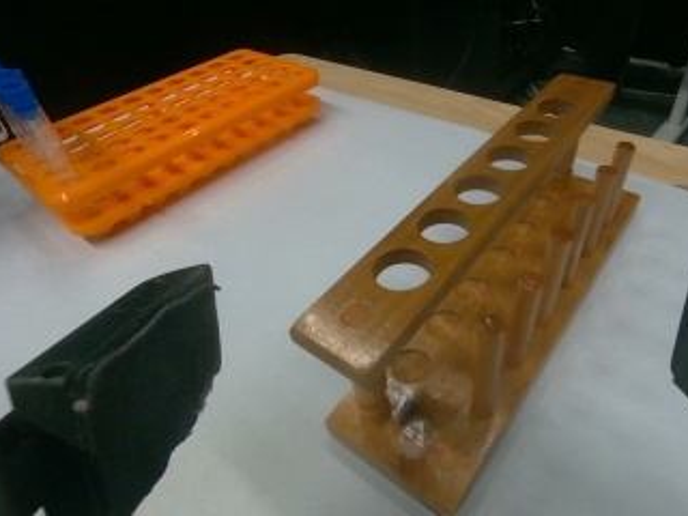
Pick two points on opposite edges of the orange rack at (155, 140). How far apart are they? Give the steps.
Actual size: about 23.5 cm
Edge pixels: (36, 197), (316, 82)
Size in pixels = sqrt((316 - 36)^2 + (197 - 82)^2) = 303 px
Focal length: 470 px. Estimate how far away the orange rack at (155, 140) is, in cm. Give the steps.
Depth = focal length * actual size / size in pixels = 470 * 23.5 / 303 = 36.5 cm
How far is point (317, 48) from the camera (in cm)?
156.0
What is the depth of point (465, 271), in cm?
18.3
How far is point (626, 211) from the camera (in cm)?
29.9
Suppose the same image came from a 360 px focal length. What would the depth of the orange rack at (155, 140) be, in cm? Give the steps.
Depth = focal length * actual size / size in pixels = 360 * 23.5 / 303 = 27.9 cm
